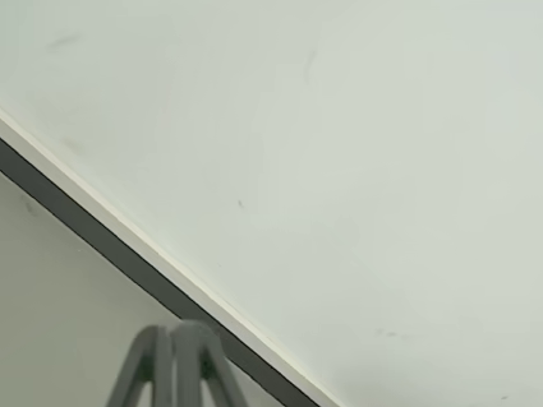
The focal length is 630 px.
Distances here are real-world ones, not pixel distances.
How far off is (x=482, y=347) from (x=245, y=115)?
0.462 metres

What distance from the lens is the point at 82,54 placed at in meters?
0.713

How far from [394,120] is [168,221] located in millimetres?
299

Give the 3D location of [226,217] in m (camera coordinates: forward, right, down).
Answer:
(0.809, -0.057, 0.018)

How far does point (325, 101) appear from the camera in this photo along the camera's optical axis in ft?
2.406

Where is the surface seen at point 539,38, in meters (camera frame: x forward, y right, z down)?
(0.695, 0.261, -0.159)

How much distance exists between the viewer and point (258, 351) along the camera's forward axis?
90.6 cm

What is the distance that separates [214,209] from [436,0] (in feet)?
1.094

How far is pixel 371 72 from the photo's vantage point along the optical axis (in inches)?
28.14

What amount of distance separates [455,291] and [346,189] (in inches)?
8.13

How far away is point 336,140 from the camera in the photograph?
2.471ft

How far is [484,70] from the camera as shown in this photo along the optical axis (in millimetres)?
711

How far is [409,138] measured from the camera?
75.0 centimetres

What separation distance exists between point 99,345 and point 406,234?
0.404m

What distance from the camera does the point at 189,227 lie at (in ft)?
2.690

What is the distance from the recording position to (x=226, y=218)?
812 mm

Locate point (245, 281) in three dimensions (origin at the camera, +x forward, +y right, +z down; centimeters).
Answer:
(85.8, -3.4, 10.6)

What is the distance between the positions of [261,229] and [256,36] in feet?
0.787
